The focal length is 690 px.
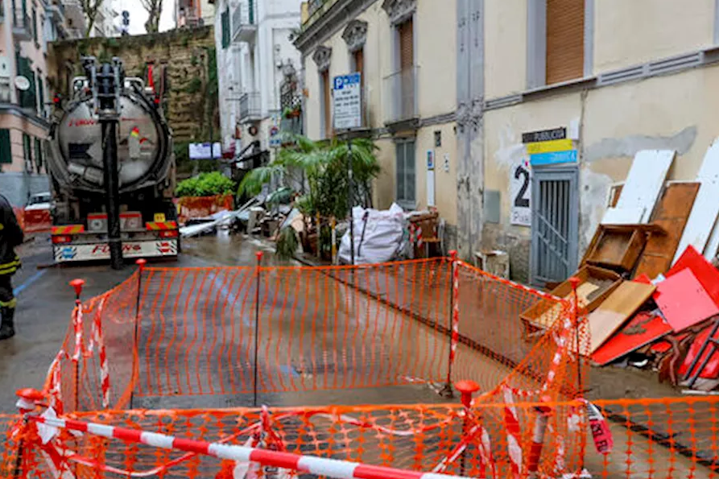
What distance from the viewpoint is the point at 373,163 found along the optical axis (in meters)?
15.8

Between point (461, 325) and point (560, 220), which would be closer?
point (461, 325)

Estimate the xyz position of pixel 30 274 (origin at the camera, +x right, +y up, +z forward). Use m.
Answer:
(-6.42, -0.69, 13.33)

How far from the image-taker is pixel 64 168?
13.4 metres

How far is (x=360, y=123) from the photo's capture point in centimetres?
1672

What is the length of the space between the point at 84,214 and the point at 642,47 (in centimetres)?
1105

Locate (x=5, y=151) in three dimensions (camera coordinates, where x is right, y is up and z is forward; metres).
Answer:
(-14.85, 3.67, 28.71)

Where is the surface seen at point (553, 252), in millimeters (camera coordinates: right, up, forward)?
(2970, -199, 10552)

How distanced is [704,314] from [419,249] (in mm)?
7872

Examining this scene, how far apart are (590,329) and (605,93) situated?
3683mm

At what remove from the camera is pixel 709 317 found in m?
6.27

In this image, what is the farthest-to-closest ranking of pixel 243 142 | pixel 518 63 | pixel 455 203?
pixel 243 142 → pixel 455 203 → pixel 518 63

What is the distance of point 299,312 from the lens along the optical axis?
9700 millimetres

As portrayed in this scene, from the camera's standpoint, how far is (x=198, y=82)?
3943 cm

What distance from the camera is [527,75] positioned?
435 inches

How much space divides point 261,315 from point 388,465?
5.71m

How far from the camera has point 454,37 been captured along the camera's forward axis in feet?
43.9

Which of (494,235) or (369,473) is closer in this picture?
(369,473)

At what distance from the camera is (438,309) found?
9.45m

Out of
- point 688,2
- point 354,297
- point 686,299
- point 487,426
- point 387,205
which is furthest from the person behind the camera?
point 387,205

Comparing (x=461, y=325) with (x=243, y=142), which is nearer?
(x=461, y=325)

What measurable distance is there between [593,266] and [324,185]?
813 centimetres

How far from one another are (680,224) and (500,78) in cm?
530
